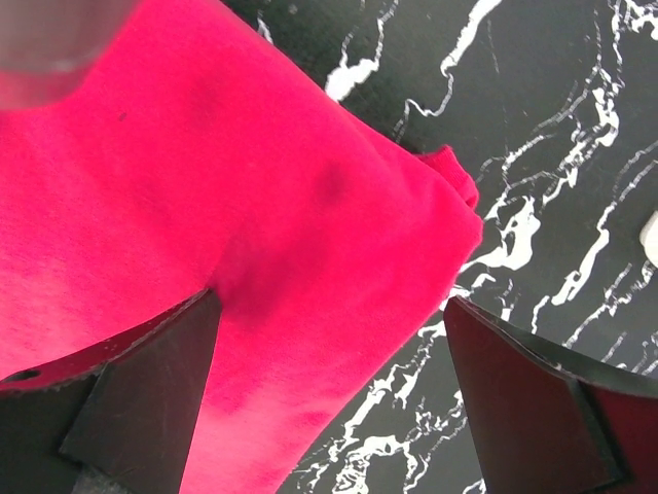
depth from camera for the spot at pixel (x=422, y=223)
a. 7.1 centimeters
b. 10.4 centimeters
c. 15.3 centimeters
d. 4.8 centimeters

c.

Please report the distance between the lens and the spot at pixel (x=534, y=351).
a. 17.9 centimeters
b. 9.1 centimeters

b.

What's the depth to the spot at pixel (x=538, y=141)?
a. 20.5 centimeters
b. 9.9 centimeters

a.

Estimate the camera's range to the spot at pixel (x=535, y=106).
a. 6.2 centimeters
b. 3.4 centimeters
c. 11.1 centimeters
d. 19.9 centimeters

d.

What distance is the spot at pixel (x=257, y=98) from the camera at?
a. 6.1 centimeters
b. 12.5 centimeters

b.

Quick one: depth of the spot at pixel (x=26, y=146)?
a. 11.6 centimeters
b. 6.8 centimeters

a.

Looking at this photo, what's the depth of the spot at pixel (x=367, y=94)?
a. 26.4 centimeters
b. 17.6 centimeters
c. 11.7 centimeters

b.

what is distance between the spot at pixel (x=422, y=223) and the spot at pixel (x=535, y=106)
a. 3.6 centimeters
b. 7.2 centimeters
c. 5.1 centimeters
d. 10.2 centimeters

d.

